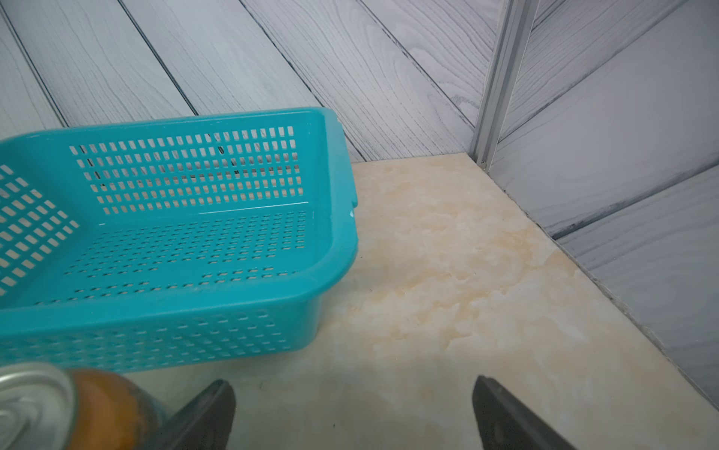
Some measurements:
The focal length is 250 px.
left shift needed to align gripper with the teal basket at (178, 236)? Format: JSON
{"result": true}
Approach-axis distance from fingertips to the teal basket, please. In centimetres, please. Format: JSON
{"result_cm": 19.6}
